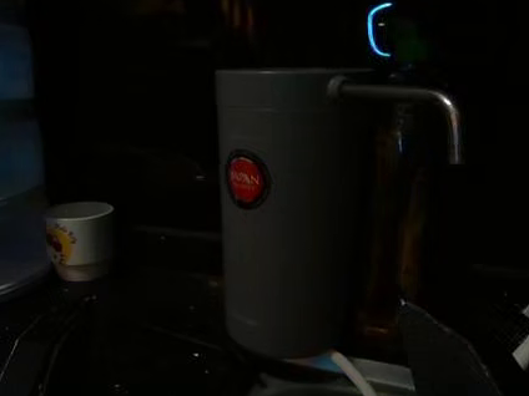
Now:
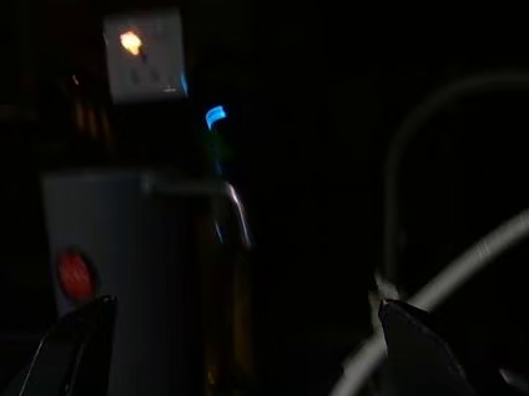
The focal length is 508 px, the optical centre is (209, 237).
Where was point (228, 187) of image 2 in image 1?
[435, 90]
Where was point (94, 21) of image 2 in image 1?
out of view
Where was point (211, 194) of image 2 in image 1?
[412, 100]
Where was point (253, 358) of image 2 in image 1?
[417, 282]
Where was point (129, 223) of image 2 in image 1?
[306, 127]
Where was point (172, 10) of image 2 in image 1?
out of view
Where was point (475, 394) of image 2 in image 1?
on the gripper
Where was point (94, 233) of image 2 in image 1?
[267, 135]
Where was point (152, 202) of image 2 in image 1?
[334, 105]
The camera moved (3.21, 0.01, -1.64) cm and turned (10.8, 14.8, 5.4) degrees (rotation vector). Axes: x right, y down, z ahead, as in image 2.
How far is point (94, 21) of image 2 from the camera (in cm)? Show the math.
In image 1: out of view, so can't triangulate
Estimated depth ≈ 52.8 cm
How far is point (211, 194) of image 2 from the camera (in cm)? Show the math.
In image 1: (412, 100)
Lens distortion: small
With the camera's turn undone = (412, 100) rotated by (-10.8, -14.8, -5.4) degrees = (259, 194)
Shift in x = 259 - 211 = 48 px
Pixels from centre = 259 - 209 = 50 px
Depth = (focal length * move right - pixels from centre * move ahead) / shift = (508 * 3.21 - 50 * (-1.64)) / 48 = (1630.68 - (-82)) / 48 = 1712.68 / 48 = 35.7 cm
